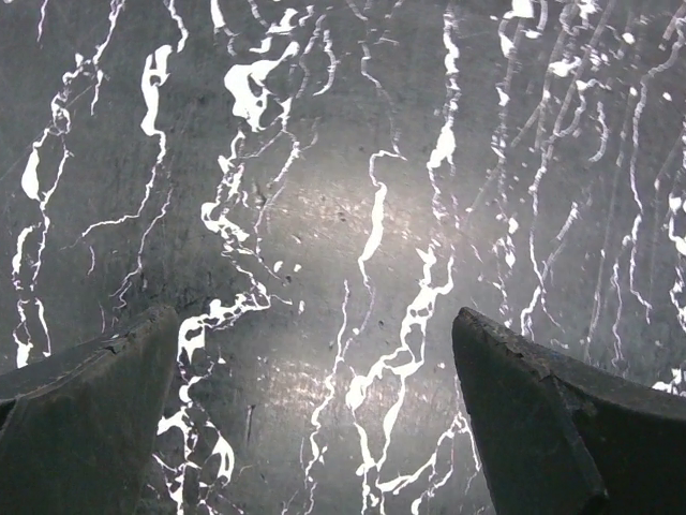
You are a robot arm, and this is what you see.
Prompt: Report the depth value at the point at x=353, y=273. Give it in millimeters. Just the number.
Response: 285

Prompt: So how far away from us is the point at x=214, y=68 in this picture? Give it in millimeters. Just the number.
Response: 267

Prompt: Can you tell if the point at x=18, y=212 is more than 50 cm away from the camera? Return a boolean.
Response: False

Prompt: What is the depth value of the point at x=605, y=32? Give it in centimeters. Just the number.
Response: 31.8

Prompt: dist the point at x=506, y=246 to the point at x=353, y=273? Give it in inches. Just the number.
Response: 4.1

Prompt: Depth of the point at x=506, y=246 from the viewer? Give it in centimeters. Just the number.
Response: 30.5

